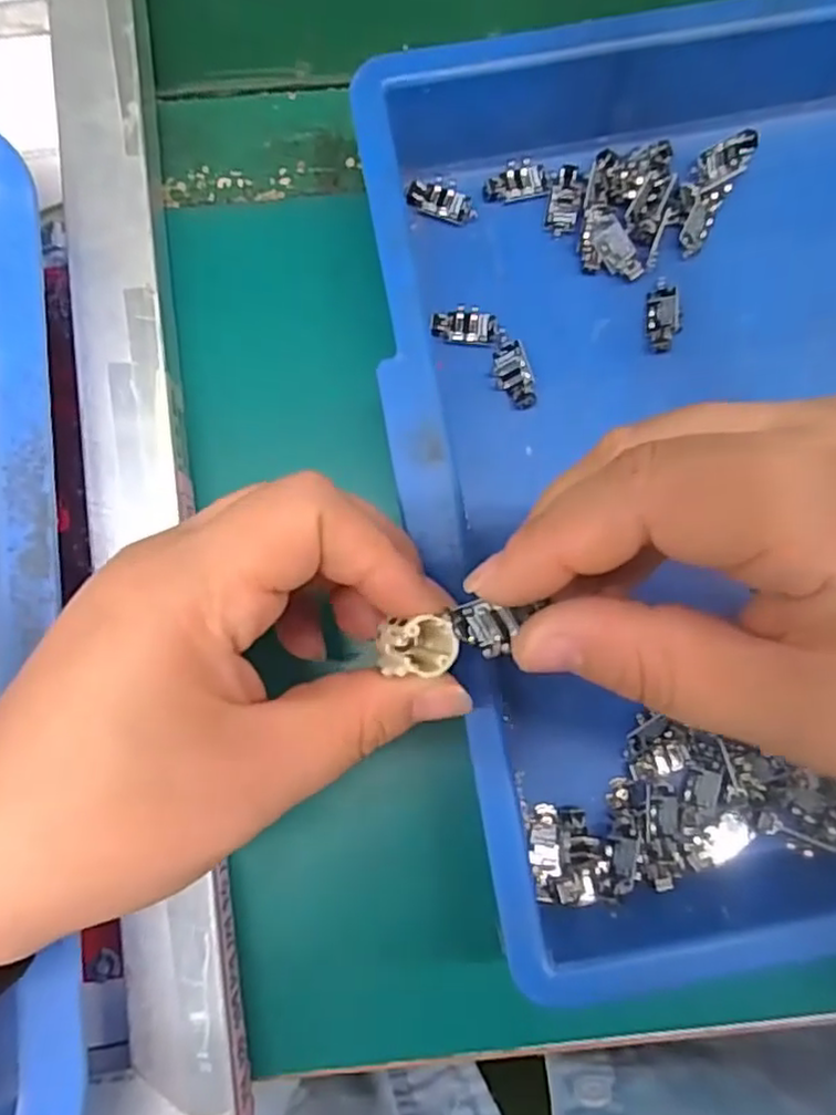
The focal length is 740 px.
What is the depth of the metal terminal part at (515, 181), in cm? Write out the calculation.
Opposite edges: (482, 192), (548, 178)
True size ~ 2.5 cm
Size in the image = sqrt((548 - 482)**2 + (192 - 178)**2) = 67 px
Depth = focal length * true size / size in the image = 740 * 2.5 / 67 = 27.6 cm
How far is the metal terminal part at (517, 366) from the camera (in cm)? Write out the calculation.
Opposite edges: (500, 332), (525, 410)
True size ~ 2.9 cm
Size in the image = sqrt((525 - 500)**2 + (410 - 332)**2) = 82 px
Depth = focal length * true size / size in the image = 740 * 2.9 / 82 = 26.2 cm
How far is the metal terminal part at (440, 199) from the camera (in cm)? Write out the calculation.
Opposite edges: (406, 189), (475, 213)
True size ~ 2.7 cm
Size in the image = sqrt((475 - 406)**2 + (213 - 189)**2) = 73 px
Depth = focal length * true size / size in the image = 740 * 2.7 / 73 = 27.4 cm
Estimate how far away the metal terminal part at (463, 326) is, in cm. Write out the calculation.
Opposite edges: (430, 326), (505, 334)
True size ~ 2.7 cm
Size in the image = sqrt((505 - 430)**2 + (334 - 326)**2) = 75 px
Depth = focal length * true size / size in the image = 740 * 2.7 / 75 = 26.6 cm
